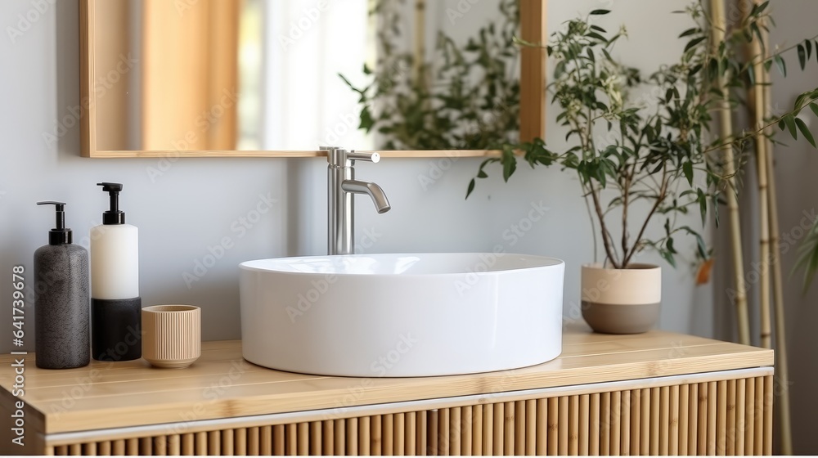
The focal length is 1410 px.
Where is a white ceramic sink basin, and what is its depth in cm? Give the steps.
Location: (402, 314)
Edge pixels: (242, 316), (561, 312)
Size in pixels = √((561 - 242)² + (316 - 312)²) = 319 px
Actual size ≈ 37.8 cm
Distance = focal length × actual size / size in pixels = 1410 × 37.8 / 319 = 167.1 cm
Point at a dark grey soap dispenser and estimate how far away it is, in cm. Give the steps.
Location: (62, 298)
Edge pixels: (59, 202), (64, 367)
Size in pixels = √((64 - 59)² + (367 - 202)²) = 165 px
Actual size ≈ 20.0 cm
Distance = focal length × actual size / size in pixels = 1410 × 20.0 / 165 = 170.9 cm
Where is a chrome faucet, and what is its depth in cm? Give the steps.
Location: (345, 196)
Edge pixels: (342, 253), (352, 150)
Size in pixels = √((352 - 342)² + (253 - 150)²) = 103 px
Actual size ≈ 14.1 cm
Distance = focal length × actual size / size in pixels = 1410 × 14.1 / 103 = 193.0 cm
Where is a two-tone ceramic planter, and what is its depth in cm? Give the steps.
Location: (621, 298)
Edge pixels: (582, 298), (661, 297)
Size in pixels = √((661 - 582)² + (298 - 297)²) = 79 px
Actual size ≈ 11.0 cm
Distance = focal length × actual size / size in pixels = 1410 × 11.0 / 79 = 196.3 cm
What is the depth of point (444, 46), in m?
2.069
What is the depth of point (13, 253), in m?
1.796
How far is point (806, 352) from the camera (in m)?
2.273
